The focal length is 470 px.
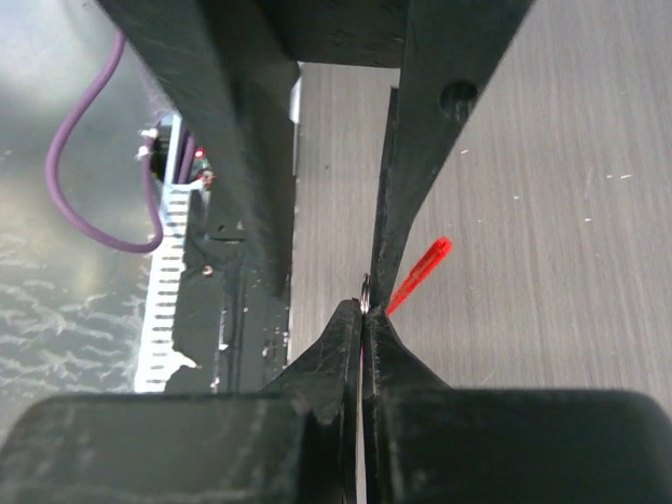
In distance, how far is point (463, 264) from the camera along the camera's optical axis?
1.412 feet

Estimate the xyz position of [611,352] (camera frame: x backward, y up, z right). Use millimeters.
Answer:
(-401, -91, 249)

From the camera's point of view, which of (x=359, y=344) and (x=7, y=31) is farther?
(x=7, y=31)

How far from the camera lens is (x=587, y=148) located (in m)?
0.462

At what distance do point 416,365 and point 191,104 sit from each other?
0.074 metres

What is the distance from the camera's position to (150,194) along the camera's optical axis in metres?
0.458

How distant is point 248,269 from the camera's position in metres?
0.437

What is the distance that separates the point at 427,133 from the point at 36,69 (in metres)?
0.551

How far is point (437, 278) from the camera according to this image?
42.7cm

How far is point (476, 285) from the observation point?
42.4cm

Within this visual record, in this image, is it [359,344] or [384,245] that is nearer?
[359,344]

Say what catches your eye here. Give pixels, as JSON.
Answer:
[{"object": "red tag", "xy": [420, 273]}]

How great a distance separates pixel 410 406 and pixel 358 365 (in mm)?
61

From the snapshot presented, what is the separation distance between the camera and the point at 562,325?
1.345 feet

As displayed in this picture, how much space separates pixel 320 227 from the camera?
0.448 m

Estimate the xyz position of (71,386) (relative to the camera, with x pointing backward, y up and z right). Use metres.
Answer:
(-0.409, -0.115, -0.223)

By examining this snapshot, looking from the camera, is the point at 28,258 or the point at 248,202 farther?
the point at 28,258

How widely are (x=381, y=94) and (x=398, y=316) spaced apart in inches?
9.25
